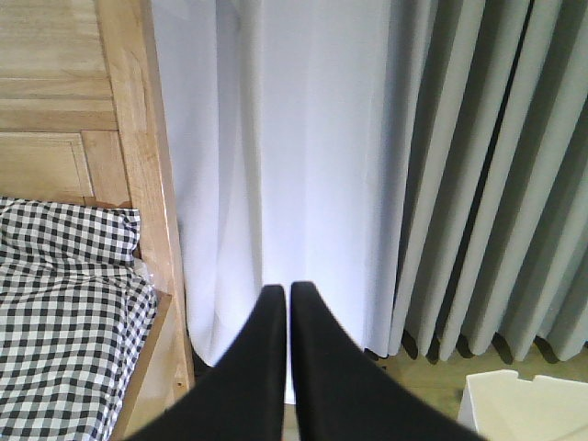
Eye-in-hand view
Question: what's the gap in depth from the surface at column 126, row 118 to the surface at column 194, row 382
No need to be exact. Reply in plain English.
Answer: 36cm farther.

Question: The surface at column 188, row 65 is further than the surface at column 335, row 369 by how much? No need to be exact. Reply in plain English.
Answer: Around 76cm, I think.

Question: Compared with the surface at column 216, row 396, is the surface at column 430, row 277 closer to the camera?
Answer: No.

Question: distance camera the surface at column 107, row 386
No need to be exact. Reply in plain English.
Answer: Close to 61cm.

